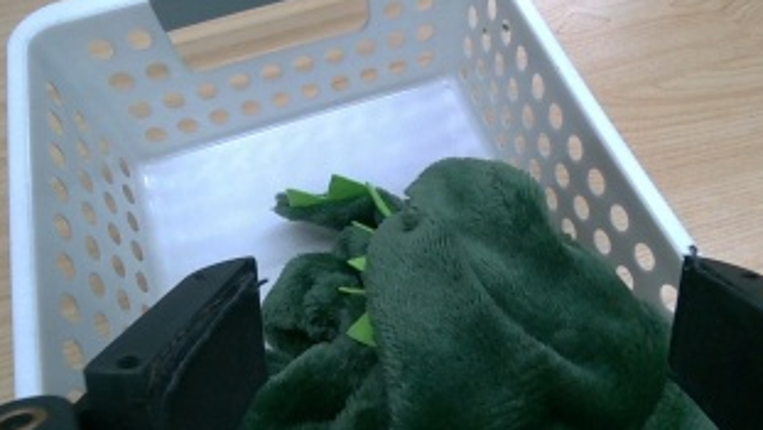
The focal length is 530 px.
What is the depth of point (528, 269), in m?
0.138
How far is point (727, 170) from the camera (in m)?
0.242
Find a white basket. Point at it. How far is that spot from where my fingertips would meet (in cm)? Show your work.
Where the fingertips would meet: pixel (457, 291), depth ≈ 11.4 cm
White basket: pixel (158, 148), depth ≈ 23.8 cm
Ahead = object depth - fingertip depth = 23.8 - 11.4 = 12.4 cm
Right of the fingertips ≈ -12.4 cm
Down from the fingertips ≈ -5.6 cm
Straight-line distance = √(ahead² + right² + down²) = √(12.4² + (-12.4)² + (-5.6)²) = 18.4 cm
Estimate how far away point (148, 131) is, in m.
0.228
